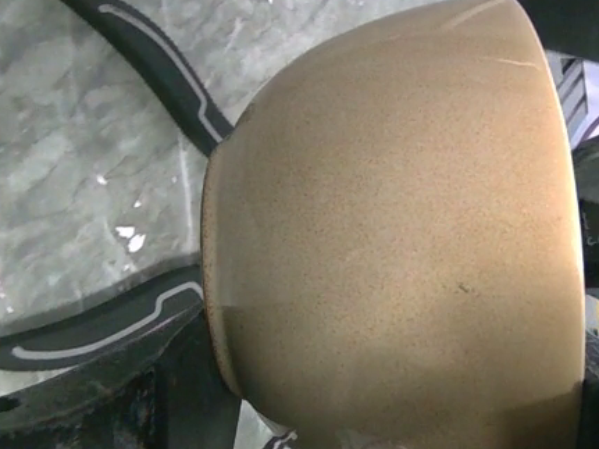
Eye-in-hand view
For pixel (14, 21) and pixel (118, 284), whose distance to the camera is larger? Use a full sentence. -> Out of pixel (14, 21) and pixel (118, 284), the one further from the camera is pixel (118, 284).
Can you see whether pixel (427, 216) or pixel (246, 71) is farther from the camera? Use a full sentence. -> Ranking pixel (427, 216) and pixel (246, 71) by depth, the farther comes out as pixel (246, 71).
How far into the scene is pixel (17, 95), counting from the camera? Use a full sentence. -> The depth of pixel (17, 95) is 0.216 m.
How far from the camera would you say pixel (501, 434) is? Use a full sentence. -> Measured from the camera, pixel (501, 434) is 0.089 m away.
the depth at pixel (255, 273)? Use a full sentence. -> Pixel (255, 273) has a depth from the camera of 0.103 m.
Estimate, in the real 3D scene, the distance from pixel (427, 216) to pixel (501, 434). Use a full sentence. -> Between pixel (427, 216) and pixel (501, 434), the distance is 0.036 m.
